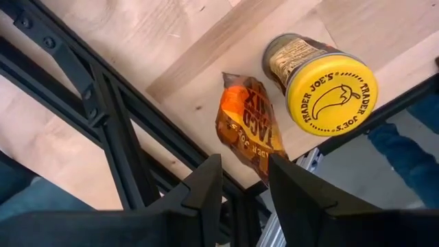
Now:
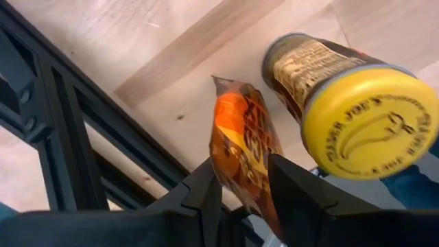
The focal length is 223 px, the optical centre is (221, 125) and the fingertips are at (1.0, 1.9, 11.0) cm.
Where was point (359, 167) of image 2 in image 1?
[327, 125]
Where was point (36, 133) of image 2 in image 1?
[98, 120]
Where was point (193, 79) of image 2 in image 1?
[207, 76]
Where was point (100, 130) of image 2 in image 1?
[138, 122]
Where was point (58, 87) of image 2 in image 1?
[108, 88]
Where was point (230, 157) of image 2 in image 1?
[231, 130]
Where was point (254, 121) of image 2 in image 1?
[253, 106]
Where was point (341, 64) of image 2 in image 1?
[312, 55]
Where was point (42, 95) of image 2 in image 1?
[100, 93]
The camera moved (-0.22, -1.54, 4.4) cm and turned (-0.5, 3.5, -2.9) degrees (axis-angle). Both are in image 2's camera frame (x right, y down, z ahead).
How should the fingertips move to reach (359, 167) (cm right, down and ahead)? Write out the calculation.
In image 1: (327, 125)
Lens distortion: small
Without the rotation = (327, 125) rotated by (0.5, -3.5, 2.9) degrees = (311, 128)
Shift in x = 311 - 359 = -48 px
Pixels from centre = 311 - 221 = 90 px
Depth = (focal length * move right - pixels from centre * move ahead) / shift = (223 * (-0.22) - 90 * 4.4) / (-48) = (-49.06 - 396) / (-48) = -445.06 / (-48) = 9.3 cm
Right of the camera = (x - centre x) * depth / focal length = (359 - 221) * 9.3 / 223 = 5.8 cm
Down from the camera = (y - centre y) * depth / focal length = (167 - 125) * 9.3 / 223 = 1.8 cm
From the fingertips = (right, down, depth) - fingertips = (5.8, 1.8, 9.3) - (1.0, 1.9, 11.0) = (4.8, -0.1, -1.7) cm
Between the fingers? maybe
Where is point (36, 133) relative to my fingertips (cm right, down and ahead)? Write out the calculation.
In image 1: (98, 120)
Lens distortion: small
Without the rotation = (98, 120) rotated by (0.5, -3.5, 2.9) degrees = (80, 111)
Shift in x = 80 - 36 = 44 px
Pixels from centre = 80 - 221 = -141 px
Depth = (focal length * move right - pixels from centre * move ahead) / shift = (223 * (-0.22) - (-141) * 4.4) / 44 = (-49.06 - (-620.4)) / 44 = 571.34 / 44 = 13.0 cm
Right of the camera = (x - centre x) * depth / focal length = (36 - 221) * 13.0 / 223 = -10.8 cm
Down from the camera = (y - centre y) * depth / focal length = (133 - 125) * 13.0 / 223 = 0.5 cm
From the fingertips = (right, down, depth) - fingertips = (-10.8, 0.5, 13.0) - (1.0, 1.9, 11.0) = (-11.8, -1.4, 2.0) cm
Between the fingers? no
